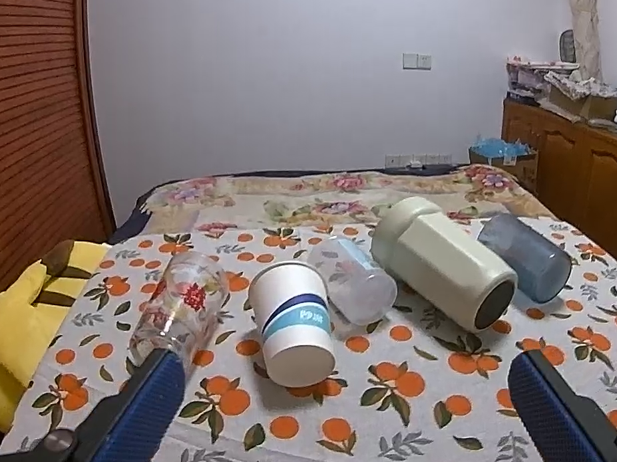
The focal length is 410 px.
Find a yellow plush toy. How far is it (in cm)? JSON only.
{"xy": [12, 332], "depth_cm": 40.6}
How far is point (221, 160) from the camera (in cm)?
222.9
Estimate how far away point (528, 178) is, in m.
2.027
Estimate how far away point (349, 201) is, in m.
1.338
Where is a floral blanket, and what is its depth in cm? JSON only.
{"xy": [475, 191], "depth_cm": 145.0}
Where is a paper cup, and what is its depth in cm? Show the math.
Position in the image: (286, 293)
Endpoints: (259, 332), (329, 315)
Size in pixels = √((329 − 259)² + (332 − 315)²) = 72 px
True size ≈ 5.4 cm
Distance from the camera = focal length × true size ÷ size in pixels = 410 × 5.4 ÷ 72 = 30.8 cm
